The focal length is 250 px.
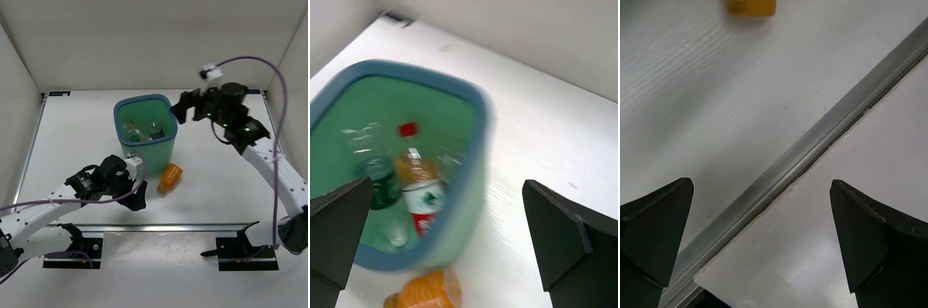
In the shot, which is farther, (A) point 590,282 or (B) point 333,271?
(B) point 333,271

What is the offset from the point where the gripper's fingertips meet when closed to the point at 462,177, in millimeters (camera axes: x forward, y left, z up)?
(93, -9, -3)

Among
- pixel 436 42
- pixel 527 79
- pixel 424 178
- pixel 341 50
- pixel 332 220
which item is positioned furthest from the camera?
pixel 341 50

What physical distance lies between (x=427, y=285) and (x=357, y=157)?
221mm

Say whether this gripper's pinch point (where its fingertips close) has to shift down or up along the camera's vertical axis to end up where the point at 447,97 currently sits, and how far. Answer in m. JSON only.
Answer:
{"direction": "up", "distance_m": 0.085}

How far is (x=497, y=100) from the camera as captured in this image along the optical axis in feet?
1.930

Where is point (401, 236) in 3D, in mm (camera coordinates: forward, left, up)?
(414, 105, -138)

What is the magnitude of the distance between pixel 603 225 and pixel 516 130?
0.477m

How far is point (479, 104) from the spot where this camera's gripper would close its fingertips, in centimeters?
14.6

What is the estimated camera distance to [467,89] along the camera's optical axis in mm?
280

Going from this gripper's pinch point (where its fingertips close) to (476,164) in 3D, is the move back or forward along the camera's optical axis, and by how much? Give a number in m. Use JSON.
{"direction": "forward", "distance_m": 0.101}

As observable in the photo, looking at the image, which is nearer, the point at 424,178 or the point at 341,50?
the point at 424,178

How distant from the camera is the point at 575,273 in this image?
0.084 m

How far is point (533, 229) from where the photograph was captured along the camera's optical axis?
0.133 m

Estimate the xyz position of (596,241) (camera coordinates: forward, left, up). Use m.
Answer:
(0.071, -0.038, -0.025)

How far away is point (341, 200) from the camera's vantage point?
111 mm

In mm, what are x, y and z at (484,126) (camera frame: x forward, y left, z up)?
(263, -21, 29)

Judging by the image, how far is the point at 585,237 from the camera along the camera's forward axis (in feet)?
0.254

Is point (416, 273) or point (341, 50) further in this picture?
point (341, 50)

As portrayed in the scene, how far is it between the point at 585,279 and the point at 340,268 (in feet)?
0.327

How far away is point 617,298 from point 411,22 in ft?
2.776

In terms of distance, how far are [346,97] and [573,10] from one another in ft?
1.321

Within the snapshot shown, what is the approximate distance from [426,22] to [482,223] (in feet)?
1.863

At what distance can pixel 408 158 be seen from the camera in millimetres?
414

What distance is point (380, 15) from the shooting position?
829mm

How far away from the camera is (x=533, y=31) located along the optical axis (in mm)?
519

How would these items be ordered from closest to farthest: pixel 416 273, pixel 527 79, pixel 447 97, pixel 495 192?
pixel 447 97, pixel 416 273, pixel 495 192, pixel 527 79
